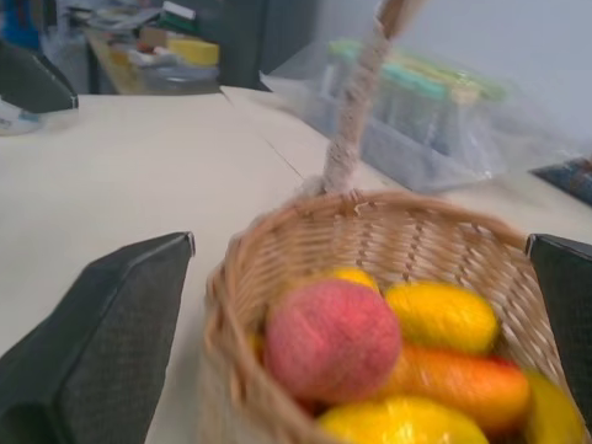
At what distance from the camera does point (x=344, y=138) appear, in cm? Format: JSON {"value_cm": 26.7}
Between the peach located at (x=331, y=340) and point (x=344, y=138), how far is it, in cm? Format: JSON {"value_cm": 11.8}
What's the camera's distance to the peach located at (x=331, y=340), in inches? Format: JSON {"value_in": 7.7}
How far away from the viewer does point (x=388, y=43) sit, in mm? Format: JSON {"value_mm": 229}
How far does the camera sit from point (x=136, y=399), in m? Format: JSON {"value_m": 0.074}
